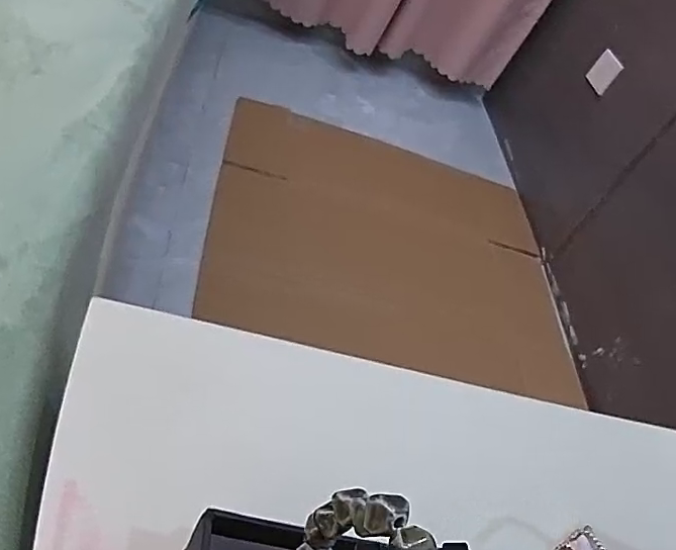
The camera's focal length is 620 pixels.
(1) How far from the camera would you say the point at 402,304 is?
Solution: About 98.9 centimeters.
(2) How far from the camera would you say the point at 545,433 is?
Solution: About 30.2 centimeters.
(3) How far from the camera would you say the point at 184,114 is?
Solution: About 113.4 centimeters.
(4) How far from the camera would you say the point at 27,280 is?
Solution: About 25.5 centimeters.
